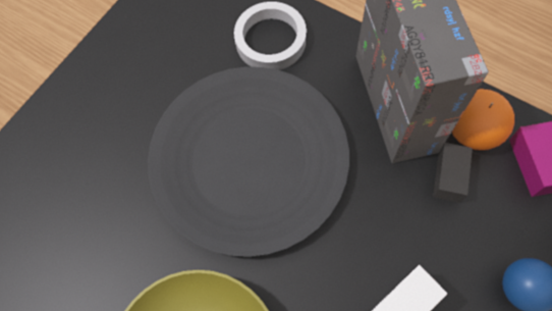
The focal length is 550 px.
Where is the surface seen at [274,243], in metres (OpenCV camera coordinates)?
(-0.002, 0.101, 0.642)

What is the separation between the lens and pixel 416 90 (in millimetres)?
532

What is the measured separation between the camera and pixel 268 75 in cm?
72.2

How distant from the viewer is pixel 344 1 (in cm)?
191.8

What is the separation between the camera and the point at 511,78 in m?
1.783

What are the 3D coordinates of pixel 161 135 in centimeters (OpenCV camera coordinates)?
(-14.7, -2.6, 69.7)

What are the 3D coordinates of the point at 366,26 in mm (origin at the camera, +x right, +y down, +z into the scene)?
(108, -156, 659)

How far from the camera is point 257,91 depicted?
72.4 centimetres

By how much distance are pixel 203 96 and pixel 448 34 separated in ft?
1.078

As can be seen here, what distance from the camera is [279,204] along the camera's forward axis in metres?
0.674

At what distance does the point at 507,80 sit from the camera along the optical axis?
1.781m

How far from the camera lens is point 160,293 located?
61.3 cm

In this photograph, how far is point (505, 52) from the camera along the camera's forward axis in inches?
71.57
